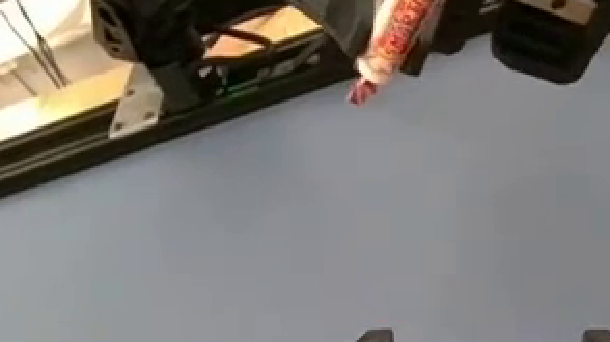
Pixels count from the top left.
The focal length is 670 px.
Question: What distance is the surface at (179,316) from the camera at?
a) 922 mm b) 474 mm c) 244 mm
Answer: b)

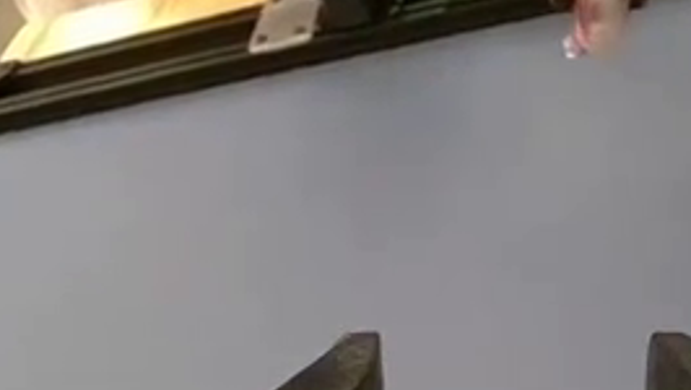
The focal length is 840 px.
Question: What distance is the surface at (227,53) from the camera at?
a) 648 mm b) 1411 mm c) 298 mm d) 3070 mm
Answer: a)

